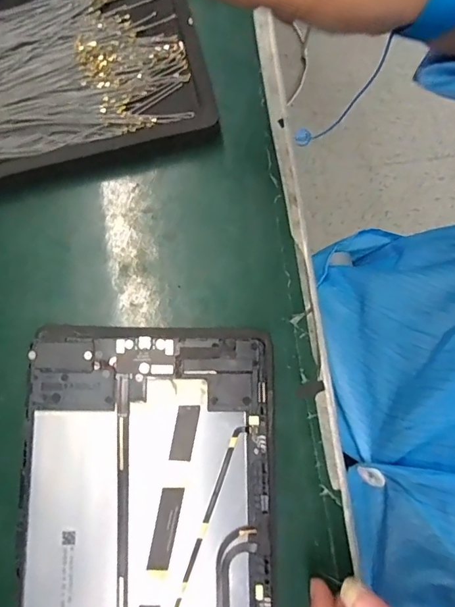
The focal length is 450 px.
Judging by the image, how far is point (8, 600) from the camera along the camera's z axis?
263mm

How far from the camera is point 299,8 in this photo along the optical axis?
20.2cm

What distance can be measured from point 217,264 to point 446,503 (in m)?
0.20

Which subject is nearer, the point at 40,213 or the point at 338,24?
the point at 338,24

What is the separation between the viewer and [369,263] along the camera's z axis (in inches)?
18.84

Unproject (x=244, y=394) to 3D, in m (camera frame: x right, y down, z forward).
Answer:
(0.009, 0.056, 0.283)

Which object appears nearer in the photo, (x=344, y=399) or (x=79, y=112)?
(x=79, y=112)

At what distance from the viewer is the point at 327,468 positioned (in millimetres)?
295

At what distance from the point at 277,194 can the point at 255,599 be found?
0.26 meters

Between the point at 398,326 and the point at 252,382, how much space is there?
15.4 cm

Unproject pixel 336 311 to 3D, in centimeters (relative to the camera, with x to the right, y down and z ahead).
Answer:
(10.2, 0.7, 43.7)

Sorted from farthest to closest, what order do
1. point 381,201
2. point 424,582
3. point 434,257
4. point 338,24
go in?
point 381,201 → point 434,257 → point 424,582 → point 338,24

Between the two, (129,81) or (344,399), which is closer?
(129,81)

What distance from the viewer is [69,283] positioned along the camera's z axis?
11.92 inches

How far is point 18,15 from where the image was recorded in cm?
30.9

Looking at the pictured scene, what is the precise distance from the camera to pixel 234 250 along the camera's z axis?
0.32m

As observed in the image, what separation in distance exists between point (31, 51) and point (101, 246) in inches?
5.77

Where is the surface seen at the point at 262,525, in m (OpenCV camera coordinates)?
(0.019, 0.133, 0.274)

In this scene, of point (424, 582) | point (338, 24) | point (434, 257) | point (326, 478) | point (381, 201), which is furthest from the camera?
point (381, 201)

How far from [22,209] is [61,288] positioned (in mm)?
65

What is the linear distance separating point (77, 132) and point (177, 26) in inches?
4.27

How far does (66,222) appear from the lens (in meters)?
0.31

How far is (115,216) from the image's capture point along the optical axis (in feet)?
1.01
